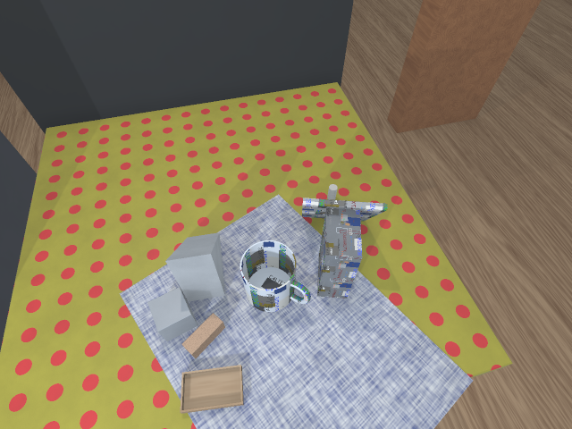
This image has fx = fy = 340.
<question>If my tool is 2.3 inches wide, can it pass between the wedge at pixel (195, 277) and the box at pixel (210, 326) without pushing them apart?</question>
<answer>no</answer>
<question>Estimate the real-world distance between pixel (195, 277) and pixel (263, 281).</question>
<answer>4.7 inches</answer>
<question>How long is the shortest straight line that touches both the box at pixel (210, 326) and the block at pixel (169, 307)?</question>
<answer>0.5 inches</answer>
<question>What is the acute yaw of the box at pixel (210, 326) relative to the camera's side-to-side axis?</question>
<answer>50°</answer>
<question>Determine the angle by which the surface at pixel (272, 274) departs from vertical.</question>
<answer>90°</answer>
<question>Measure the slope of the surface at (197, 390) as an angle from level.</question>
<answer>0°</answer>
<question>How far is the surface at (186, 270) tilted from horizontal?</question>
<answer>90°</answer>
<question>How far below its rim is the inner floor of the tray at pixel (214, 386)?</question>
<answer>0.4 inches</answer>
